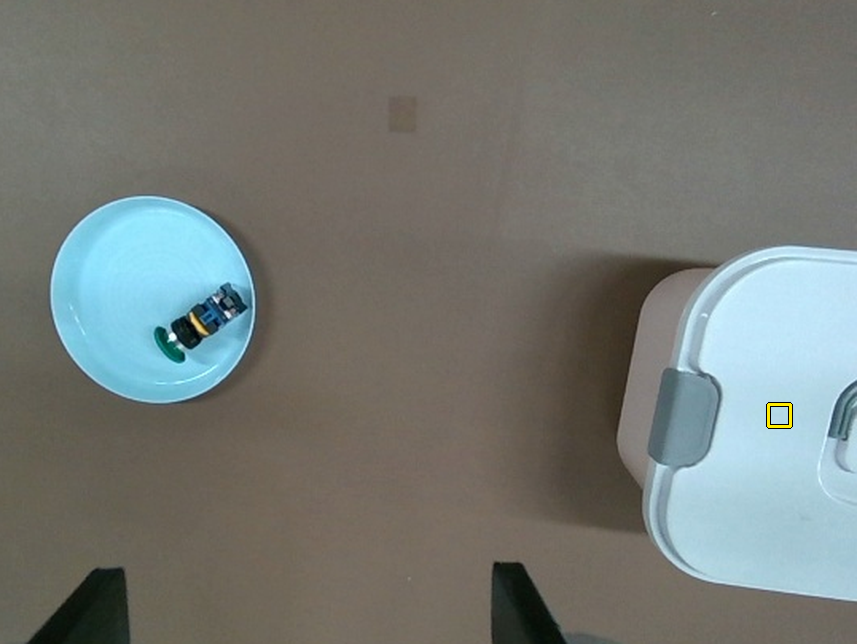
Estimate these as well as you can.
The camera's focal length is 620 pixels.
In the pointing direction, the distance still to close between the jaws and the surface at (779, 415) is 236 millimeters.
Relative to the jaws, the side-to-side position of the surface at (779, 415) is 289 millimeters to the right.
